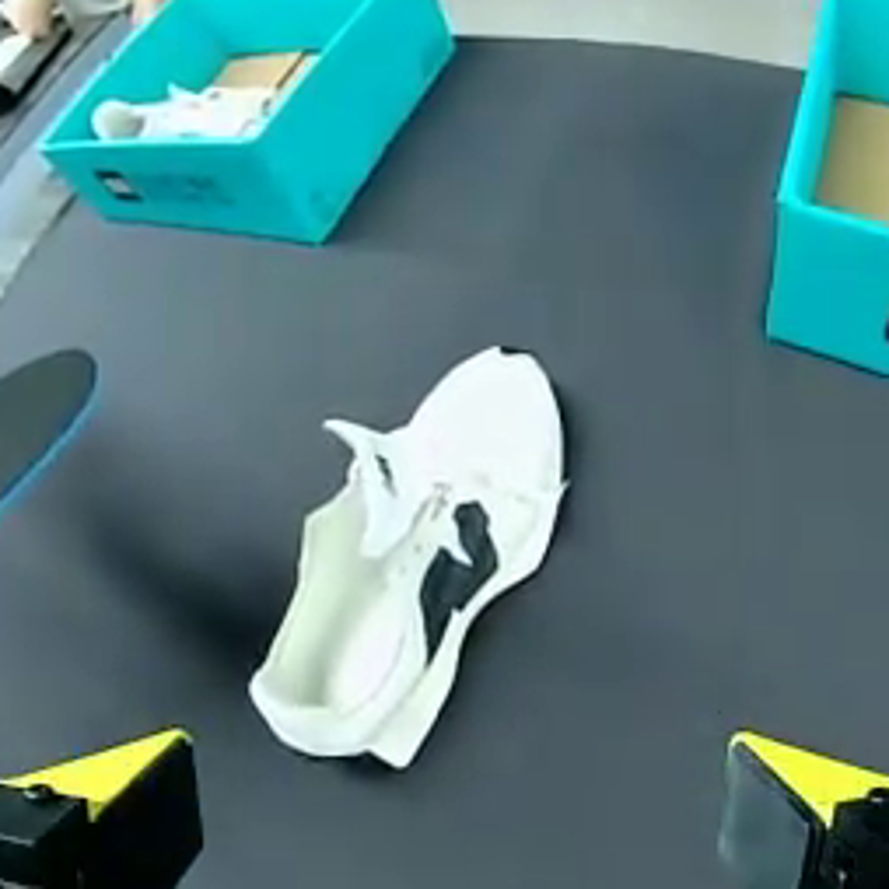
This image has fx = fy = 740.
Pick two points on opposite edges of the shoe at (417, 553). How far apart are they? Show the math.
Actual size: about 26.8 cm
Opposite edges: (359, 754), (476, 354)
Apparent size = sqrt((476 - 359)^2 + (754 - 354)^2) = 417 px
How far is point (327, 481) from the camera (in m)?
0.547
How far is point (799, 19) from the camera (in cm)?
170.1
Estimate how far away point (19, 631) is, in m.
0.589
